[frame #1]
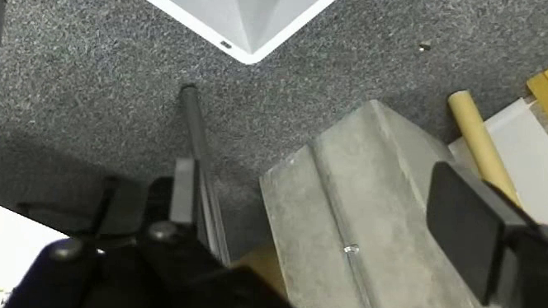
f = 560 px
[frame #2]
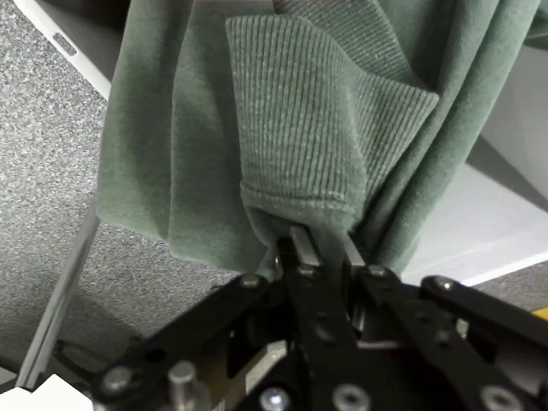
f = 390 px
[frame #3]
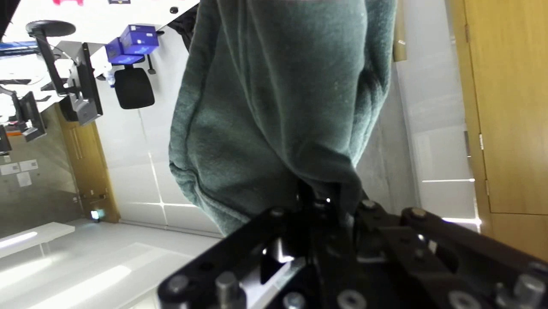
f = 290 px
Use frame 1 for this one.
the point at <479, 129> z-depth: 2.11 meters
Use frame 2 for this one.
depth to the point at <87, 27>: 0.34 meters
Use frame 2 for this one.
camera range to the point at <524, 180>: 0.64 meters
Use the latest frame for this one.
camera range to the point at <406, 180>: 2.08 meters
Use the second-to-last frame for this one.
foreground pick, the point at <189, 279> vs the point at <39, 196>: The point at <39, 196>
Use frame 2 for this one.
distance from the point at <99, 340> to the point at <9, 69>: 1.36 meters
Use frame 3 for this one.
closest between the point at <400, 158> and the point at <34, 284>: The point at <400, 158>
